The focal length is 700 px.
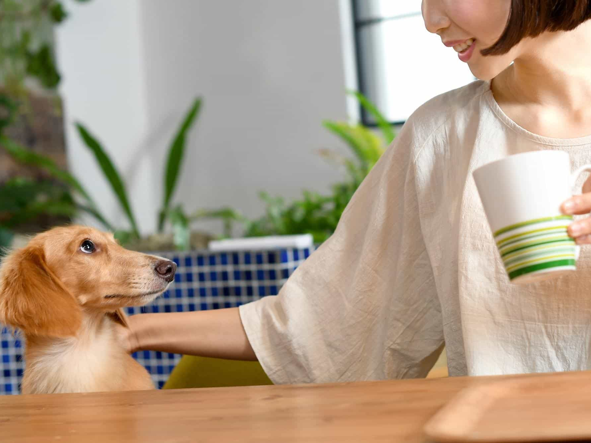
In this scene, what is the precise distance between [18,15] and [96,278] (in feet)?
12.5

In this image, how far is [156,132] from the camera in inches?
204

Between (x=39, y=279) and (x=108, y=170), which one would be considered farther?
(x=108, y=170)

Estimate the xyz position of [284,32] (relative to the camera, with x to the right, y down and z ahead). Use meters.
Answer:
(-0.07, -1.24, 4.58)

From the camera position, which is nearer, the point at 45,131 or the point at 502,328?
the point at 502,328

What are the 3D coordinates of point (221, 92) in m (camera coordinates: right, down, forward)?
(-0.51, -0.90, 4.89)

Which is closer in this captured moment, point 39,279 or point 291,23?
point 39,279

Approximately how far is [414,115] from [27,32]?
4.00 metres

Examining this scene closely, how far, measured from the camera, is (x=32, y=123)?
4507 millimetres

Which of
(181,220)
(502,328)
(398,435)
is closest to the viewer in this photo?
(398,435)

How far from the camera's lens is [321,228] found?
3.61 m

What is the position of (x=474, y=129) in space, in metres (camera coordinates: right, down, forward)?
(0.25, -0.13, 0.99)

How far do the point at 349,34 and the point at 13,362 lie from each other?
3.15 meters

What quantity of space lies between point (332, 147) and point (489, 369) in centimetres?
366

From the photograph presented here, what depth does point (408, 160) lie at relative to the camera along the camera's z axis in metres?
1.04

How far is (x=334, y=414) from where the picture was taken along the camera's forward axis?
53 cm

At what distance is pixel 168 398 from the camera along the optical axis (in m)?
0.63

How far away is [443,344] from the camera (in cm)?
105

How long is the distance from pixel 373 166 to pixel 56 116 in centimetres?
394

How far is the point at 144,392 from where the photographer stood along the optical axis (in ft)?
2.18

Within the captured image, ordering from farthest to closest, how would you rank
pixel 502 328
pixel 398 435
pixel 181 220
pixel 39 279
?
1. pixel 181 220
2. pixel 39 279
3. pixel 502 328
4. pixel 398 435

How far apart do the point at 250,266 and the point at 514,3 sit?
1.16 metres

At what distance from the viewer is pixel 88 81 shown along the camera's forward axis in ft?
15.8
